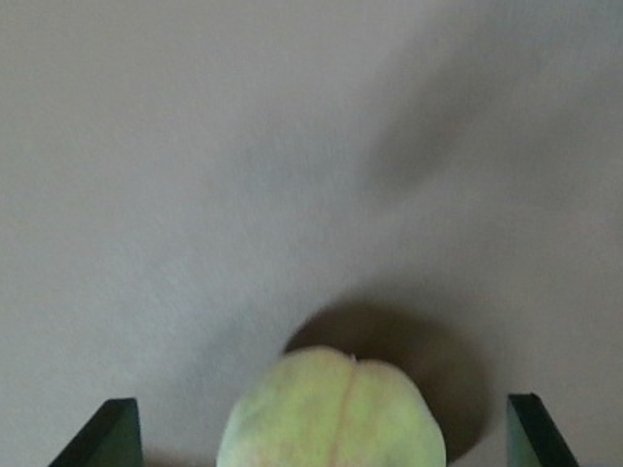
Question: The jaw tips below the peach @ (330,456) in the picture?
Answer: No.

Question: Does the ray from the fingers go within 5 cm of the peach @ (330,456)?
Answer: Yes.

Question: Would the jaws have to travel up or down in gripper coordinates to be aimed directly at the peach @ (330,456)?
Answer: down

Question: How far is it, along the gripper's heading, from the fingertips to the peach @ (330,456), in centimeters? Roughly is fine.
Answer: 3

